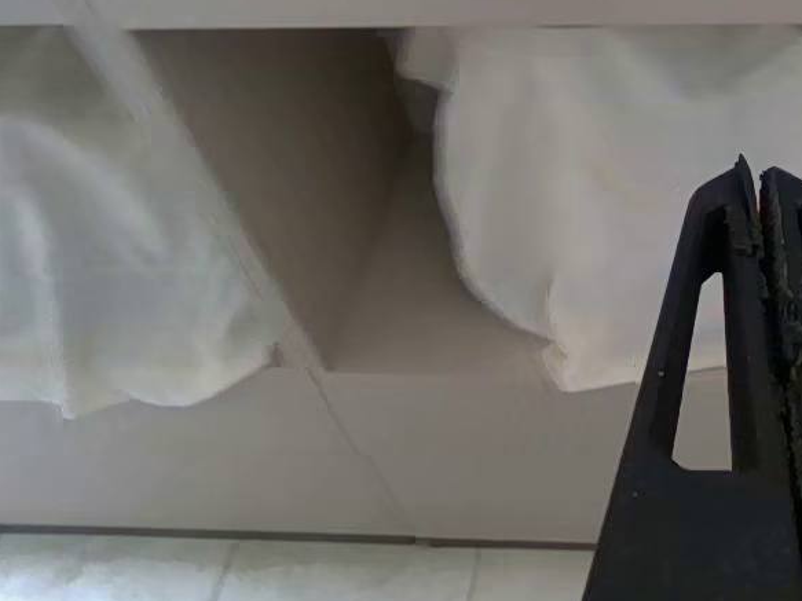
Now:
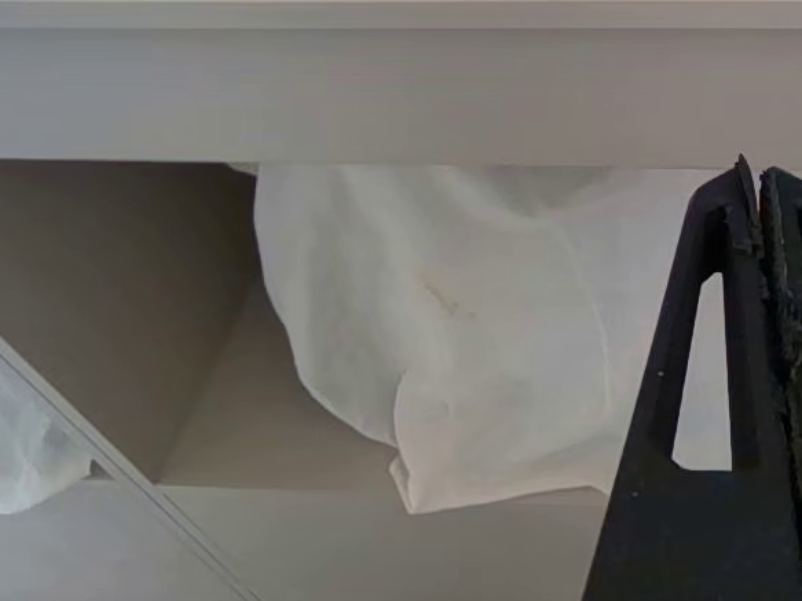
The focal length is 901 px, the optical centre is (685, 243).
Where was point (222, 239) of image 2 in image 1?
[370, 159]
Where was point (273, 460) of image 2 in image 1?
[432, 350]
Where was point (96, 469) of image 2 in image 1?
[277, 355]
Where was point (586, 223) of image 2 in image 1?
[747, 107]
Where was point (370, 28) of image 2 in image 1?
out of view
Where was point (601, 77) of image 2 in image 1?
out of view
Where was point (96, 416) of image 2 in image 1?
[289, 300]
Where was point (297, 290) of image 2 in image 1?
[477, 180]
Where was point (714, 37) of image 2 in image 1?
out of view
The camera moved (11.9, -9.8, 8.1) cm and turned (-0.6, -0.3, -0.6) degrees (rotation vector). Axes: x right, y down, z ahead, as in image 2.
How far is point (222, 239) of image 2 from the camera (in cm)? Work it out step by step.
Same point in image 1: (370, 159)
Lens distortion: small
With the camera's turn undone = (370, 159) rotated by (0.6, 0.3, 0.6) degrees = (376, 146)
Parallax in x = 376 − 222 = 154 px
Pixels from centre = 376 − 685 = -309 px
Depth = (focal length × move right − pixels from centre × move ahead) / parallax = (901 × 11.9 − (-309) × 8.1) / 154 = (10721.9 − (-2502.9)) / 154 = 13224.8 / 154 = 85.9 cm
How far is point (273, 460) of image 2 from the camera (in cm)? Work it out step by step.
Same point in image 1: (432, 350)
Lens distortion: small
With the camera's turn undone = (432, 350) rotated by (0.6, 0.3, 0.6) degrees = (436, 338)
Parallax in x = 436 − 273 = 163 px
Pixels from centre = 436 − 685 = -249 px
Depth = (focal length × move right − pixels from centre × move ahead) / parallax = (901 × 11.9 − (-249) × 8.1) / 163 = (10721.9 − (-2016.9)) / 163 = 12738.8 / 163 = 78.2 cm
